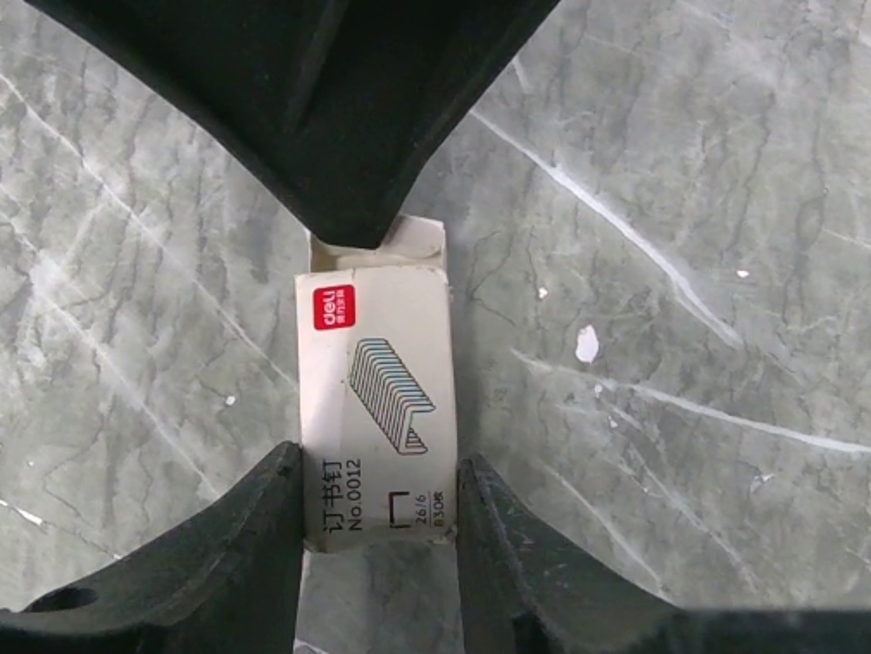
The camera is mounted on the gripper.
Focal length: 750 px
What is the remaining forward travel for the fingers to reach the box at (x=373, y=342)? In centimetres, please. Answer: 1.4 centimetres from the fingertips.
